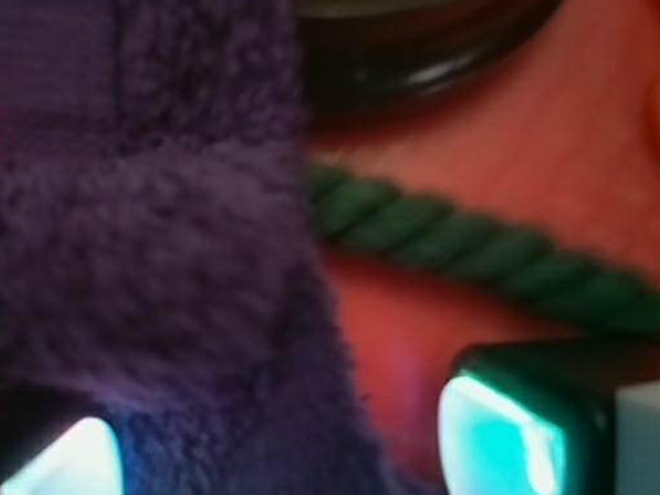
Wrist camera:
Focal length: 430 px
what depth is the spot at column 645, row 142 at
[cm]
7.8 cm
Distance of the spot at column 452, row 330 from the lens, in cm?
7.2 cm
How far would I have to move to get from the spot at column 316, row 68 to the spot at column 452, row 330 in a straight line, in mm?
49 mm
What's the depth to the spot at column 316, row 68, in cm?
7.3 cm
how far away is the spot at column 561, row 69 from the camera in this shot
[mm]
79 mm
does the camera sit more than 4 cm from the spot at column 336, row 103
yep
